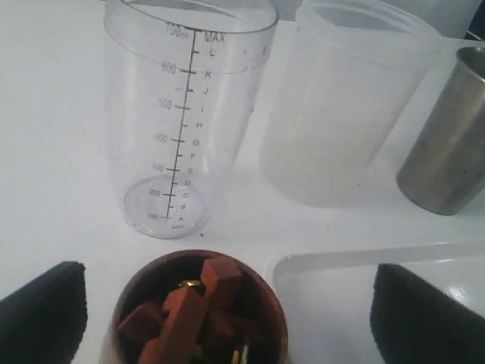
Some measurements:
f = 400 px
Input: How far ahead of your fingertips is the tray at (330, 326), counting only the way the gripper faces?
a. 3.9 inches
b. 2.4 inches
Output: a. 3.9 inches
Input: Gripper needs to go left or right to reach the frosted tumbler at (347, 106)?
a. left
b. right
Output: b. right
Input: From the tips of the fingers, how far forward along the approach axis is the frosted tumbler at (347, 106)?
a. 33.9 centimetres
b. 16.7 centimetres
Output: b. 16.7 centimetres
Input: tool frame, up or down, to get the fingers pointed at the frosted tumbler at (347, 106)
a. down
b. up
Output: b. up
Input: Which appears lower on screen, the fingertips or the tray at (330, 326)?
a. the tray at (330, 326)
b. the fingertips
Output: a. the tray at (330, 326)
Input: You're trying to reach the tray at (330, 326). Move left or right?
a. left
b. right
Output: b. right
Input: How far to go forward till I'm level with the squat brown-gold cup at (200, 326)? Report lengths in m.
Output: 0.019 metres
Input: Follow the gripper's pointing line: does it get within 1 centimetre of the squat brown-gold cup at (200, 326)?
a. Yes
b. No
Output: b. No
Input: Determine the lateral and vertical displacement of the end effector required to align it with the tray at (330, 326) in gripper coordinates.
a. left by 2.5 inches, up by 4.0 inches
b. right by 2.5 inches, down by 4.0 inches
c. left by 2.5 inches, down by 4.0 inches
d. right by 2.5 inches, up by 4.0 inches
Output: b. right by 2.5 inches, down by 4.0 inches
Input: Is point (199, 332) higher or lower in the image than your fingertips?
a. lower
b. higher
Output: a. lower
